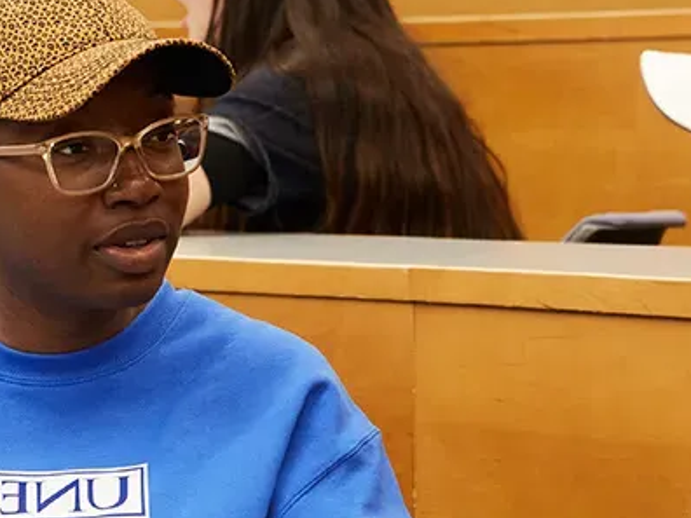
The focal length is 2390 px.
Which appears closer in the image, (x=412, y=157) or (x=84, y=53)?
(x=84, y=53)

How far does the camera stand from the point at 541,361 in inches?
95.9

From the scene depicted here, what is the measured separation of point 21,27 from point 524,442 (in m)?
0.88

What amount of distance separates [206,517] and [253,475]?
0.15ft

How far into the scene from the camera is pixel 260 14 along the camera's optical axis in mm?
3368

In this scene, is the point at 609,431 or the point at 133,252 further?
the point at 609,431

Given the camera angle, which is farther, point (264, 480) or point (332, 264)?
point (332, 264)

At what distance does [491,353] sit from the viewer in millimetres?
2468

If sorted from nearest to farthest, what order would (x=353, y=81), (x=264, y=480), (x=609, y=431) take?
(x=264, y=480) → (x=609, y=431) → (x=353, y=81)

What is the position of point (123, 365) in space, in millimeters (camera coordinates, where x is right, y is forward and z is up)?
(-167, 1785, -80)

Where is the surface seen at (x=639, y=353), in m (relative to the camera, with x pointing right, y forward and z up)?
(0.29, 2.37, -0.09)

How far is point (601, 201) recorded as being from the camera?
3868mm

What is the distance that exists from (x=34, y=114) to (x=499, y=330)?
84cm

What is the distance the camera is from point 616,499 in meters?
2.40

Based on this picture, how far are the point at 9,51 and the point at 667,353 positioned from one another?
2.77 ft

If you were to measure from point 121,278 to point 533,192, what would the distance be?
7.32ft

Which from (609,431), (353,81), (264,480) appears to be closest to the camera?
(264,480)

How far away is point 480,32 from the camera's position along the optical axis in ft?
12.9

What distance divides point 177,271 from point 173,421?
93 cm

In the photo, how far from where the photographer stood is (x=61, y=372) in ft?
5.82

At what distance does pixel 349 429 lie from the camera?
5.79 ft

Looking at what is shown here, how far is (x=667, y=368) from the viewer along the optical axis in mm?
2347

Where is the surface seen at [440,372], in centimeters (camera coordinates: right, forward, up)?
(10, 251, -12)
